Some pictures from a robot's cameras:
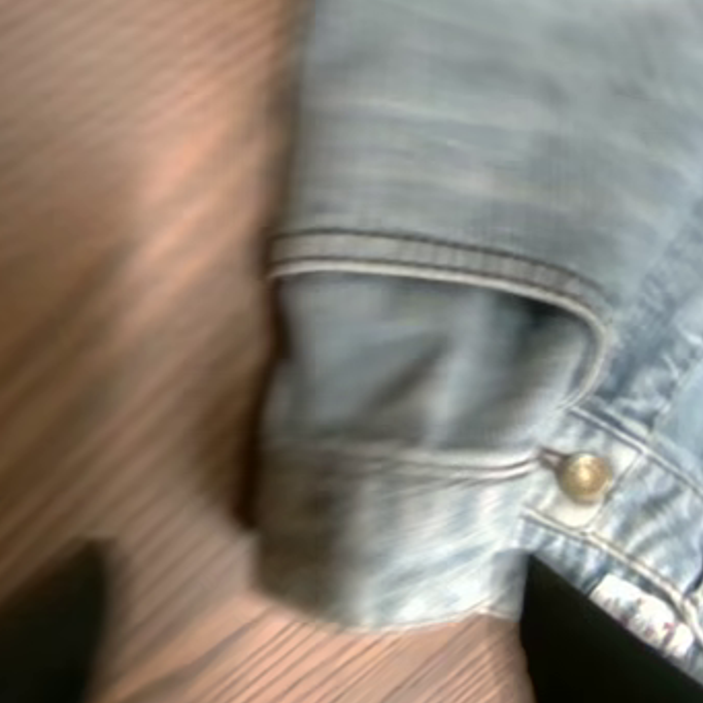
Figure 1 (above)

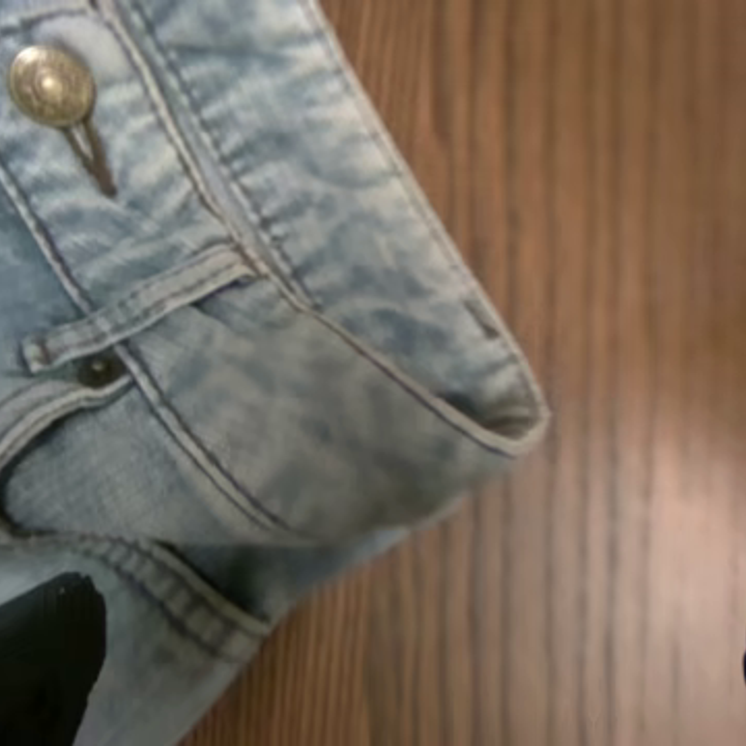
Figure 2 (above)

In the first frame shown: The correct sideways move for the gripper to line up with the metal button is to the right.
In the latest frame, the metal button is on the left.
